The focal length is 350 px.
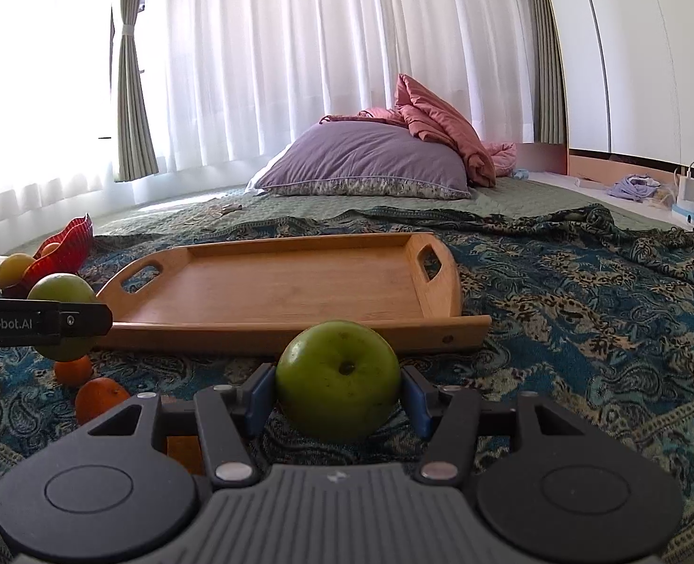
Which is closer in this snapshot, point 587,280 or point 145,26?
point 587,280

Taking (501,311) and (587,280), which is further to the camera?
(587,280)

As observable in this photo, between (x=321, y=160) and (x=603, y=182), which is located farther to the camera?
(x=603, y=182)

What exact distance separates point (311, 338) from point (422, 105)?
3.988 ft

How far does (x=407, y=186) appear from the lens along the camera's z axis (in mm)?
920

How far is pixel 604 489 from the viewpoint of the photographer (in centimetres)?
4.2

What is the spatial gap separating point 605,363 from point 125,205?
2.11 meters

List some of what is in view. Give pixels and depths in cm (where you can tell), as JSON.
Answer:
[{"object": "blue-and-tan paisley cloth", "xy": [579, 344]}, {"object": "smooth green apple", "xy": [338, 379], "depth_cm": 11.6}]

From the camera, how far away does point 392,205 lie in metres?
0.86

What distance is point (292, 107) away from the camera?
5.241 ft

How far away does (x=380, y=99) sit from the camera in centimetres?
155.3

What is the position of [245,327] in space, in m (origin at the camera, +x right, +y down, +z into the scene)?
(-0.072, 0.032, 0.242)

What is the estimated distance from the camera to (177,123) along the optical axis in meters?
1.59

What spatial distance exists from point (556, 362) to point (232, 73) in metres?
1.87

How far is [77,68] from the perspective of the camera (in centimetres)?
116.4

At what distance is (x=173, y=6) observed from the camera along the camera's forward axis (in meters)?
1.31

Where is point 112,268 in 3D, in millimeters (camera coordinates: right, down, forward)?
(-379, -23, 481)

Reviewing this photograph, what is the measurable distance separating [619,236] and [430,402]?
49.3 cm
